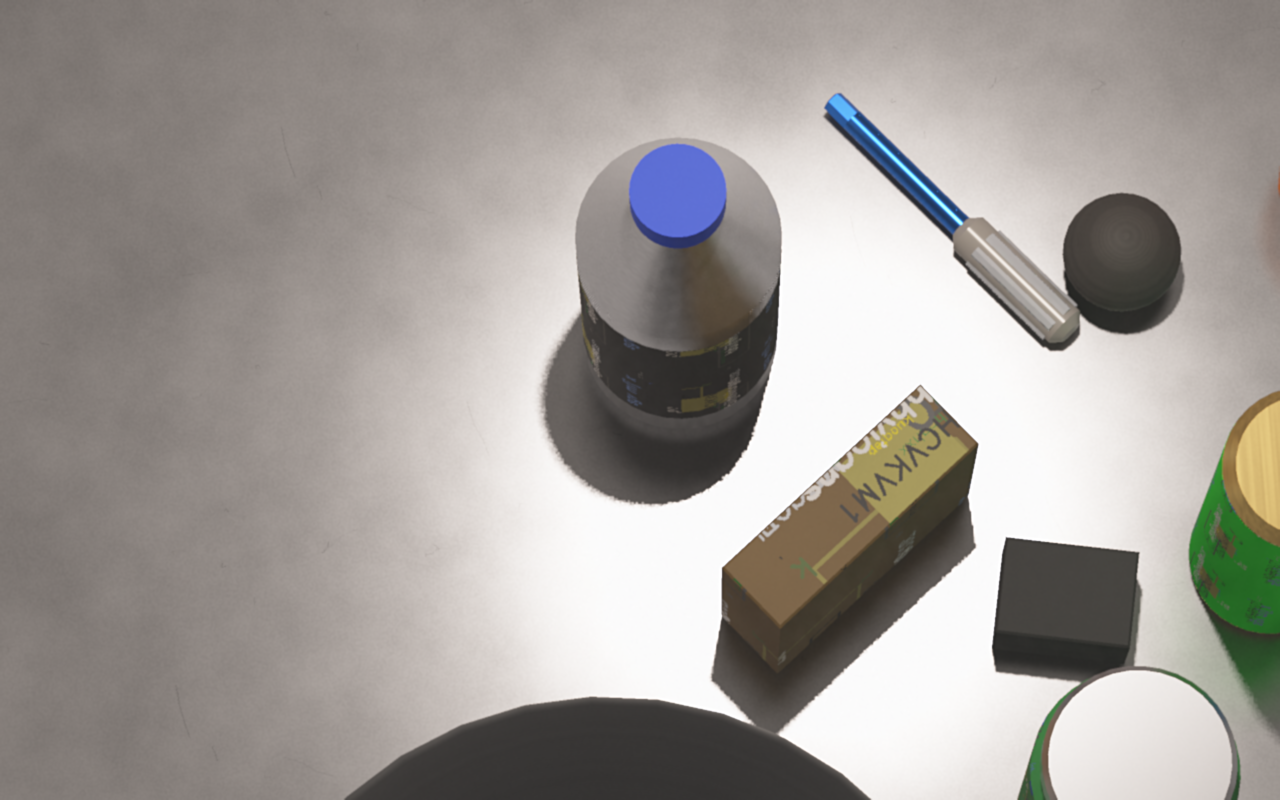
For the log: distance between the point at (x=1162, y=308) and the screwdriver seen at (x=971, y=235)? Roughly 0.07 m.
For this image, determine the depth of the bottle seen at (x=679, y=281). About 1.73 m.
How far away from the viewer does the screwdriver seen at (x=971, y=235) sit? I'd estimate 1.87 m.
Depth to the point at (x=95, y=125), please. It's roughly 1.90 m from the lens.
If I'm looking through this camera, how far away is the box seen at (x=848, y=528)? I'd say 1.78 m.
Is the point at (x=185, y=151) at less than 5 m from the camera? yes
